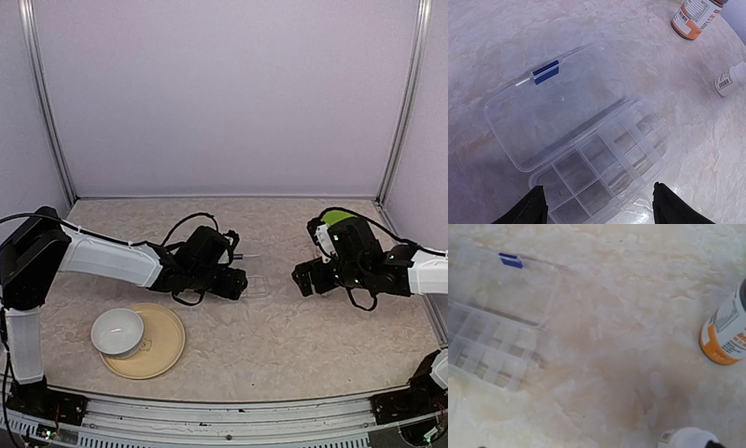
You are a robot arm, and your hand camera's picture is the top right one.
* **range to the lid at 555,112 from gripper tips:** 0.09m
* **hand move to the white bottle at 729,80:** 0.19m to the right, 0.05m up and 0.12m forward
